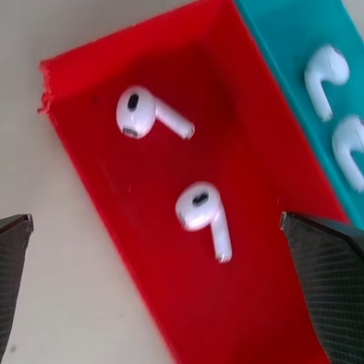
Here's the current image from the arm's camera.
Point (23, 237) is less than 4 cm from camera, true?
nope
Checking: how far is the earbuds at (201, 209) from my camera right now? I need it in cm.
18.9 cm
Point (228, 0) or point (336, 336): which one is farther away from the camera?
point (228, 0)
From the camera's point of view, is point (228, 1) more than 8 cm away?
yep
